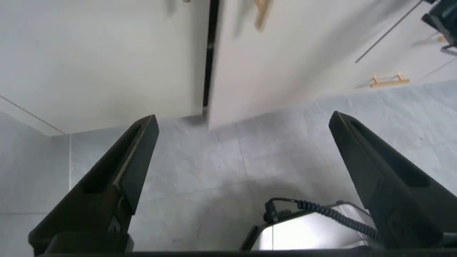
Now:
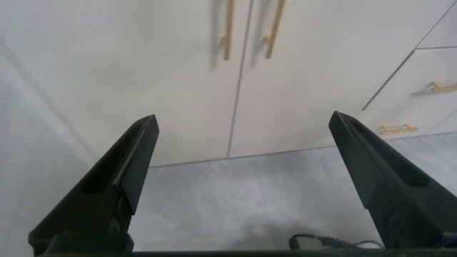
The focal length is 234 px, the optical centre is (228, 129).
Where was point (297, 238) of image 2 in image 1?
[274, 202]
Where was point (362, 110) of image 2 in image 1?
[355, 62]
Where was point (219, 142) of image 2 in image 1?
[191, 99]
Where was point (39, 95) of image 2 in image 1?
out of view
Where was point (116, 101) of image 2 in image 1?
[44, 58]
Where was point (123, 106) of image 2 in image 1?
[56, 65]
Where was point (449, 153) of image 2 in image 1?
[432, 103]
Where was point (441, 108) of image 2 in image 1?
[439, 57]
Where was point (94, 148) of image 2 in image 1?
[38, 112]
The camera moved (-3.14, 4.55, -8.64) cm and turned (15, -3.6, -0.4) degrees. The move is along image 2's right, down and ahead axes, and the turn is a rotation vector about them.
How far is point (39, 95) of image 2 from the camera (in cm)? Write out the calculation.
Match in image 1: out of view, so can't triangulate
Estimated depth: about 43.1 cm
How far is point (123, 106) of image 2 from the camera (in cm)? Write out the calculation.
Match in image 1: (56, 65)
Lens distortion: small
Without the rotation = (56, 65) rotated by (-15, 3.6, 0.4) degrees = (83, 128)
Parallax in x = 83 - 123 = -40 px
Pixels from centre = 83 - 228 = -145 px
Depth = (focal length * move right - pixels from centre * move ahead) / parallax = (234 * (-3.14) - (-145) * (-8.64)) / (-40) = (-734.76 - 1252.8) / (-40) = -1987.56 / (-40) = 49.7 cm
